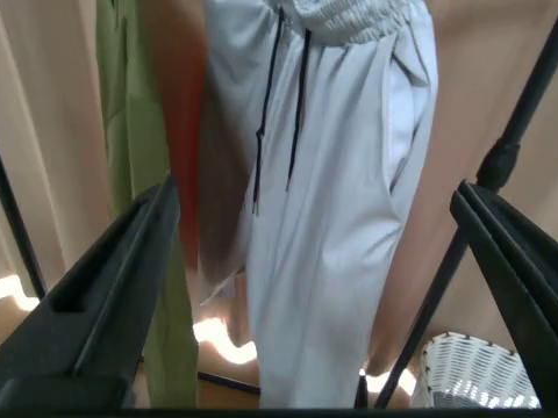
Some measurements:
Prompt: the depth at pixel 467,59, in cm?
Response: The camera is 53.8 centimeters from pixel 467,59.

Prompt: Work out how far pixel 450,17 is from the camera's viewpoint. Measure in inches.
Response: I'd say 20.1 inches.

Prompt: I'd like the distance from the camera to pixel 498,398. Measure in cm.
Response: Pixel 498,398 sits about 64.7 centimeters away.

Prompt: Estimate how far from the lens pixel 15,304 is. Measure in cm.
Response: It's about 111.8 centimeters away.

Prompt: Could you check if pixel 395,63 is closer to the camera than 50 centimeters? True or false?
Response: true

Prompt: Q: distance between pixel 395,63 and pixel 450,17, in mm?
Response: 318 millimeters

